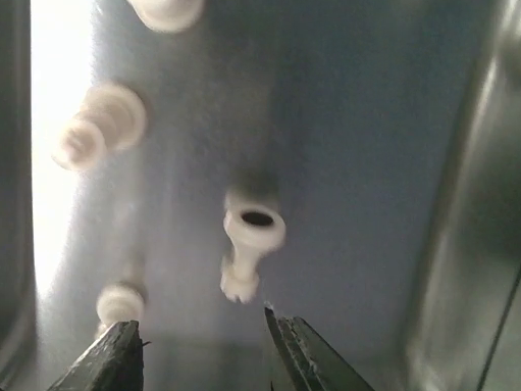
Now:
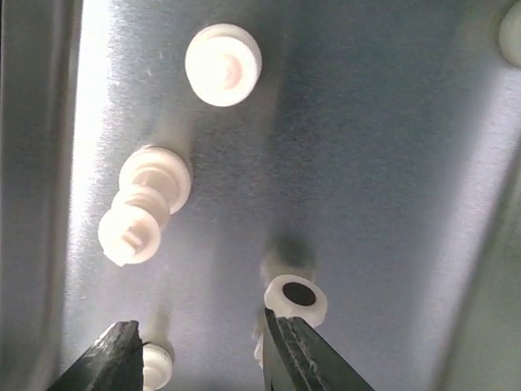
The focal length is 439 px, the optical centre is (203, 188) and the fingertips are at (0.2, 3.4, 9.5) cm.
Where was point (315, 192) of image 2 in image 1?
[269, 120]
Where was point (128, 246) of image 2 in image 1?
[72, 149]
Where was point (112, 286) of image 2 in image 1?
[80, 227]
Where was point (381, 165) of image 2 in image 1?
[331, 91]
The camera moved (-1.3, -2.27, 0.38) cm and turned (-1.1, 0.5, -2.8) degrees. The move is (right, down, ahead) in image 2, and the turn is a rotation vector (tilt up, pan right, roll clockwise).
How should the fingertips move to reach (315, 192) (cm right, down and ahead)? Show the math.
Same point in image 1: (269, 120)
Lens distortion: small
With the camera's turn undone = (269, 120) rotated by (1.1, -0.5, 2.8) degrees = (269, 115)
Shift in y = 115 - 192 = -77 px
Pixels from centre = 115 - 188 = -73 px
Depth = (focal length × move down - pixels from centre × move ahead) / shift = (439 × (-2.27) - (-73) × 0.38) / (-77) = (-996.53 - (-27.74)) / (-77) = -968.79 / (-77) = 12.6 cm
Right of the camera = (x - centre x) × depth / focal length = (315 - 203) × 12.6 / 439 = 3.2 cm
Down from the camera = (y - centre y) × depth / focal length = (192 - 188) × 12.6 / 439 = 0.1 cm
Offset = (right, down, depth) - fingertips = (3.2, 0.1, 12.6) - (0.2, 3.4, 9.5) = (3.0, -3.3, 3.1) cm
Between the fingers? no
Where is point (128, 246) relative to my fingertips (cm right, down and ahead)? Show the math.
Same point in image 1: (72, 149)
Lens distortion: small
With the camera's turn undone = (72, 149) rotated by (1.1, -0.5, 2.8) degrees = (70, 134)
Shift in y = 134 - 246 = -112 px
Pixels from centre = 134 - 188 = -54 px
Depth = (focal length × move down - pixels from centre × move ahead) / shift = (439 × (-2.27) - (-54) × 0.38) / (-112) = (-996.53 - (-20.52)) / (-112) = -976.01 / (-112) = 8.7 cm
Right of the camera = (x - centre x) × depth / focal length = (128 - 203) × 8.7 / 439 = -1.5 cm
Down from the camera = (y - centre y) × depth / focal length = (246 - 188) × 8.7 / 439 = 1.1 cm
Offset = (right, down, depth) - fingertips = (-1.5, 1.1, 8.7) - (0.2, 3.4, 9.5) = (-1.7, -2.3, -0.8) cm
Between the fingers? no
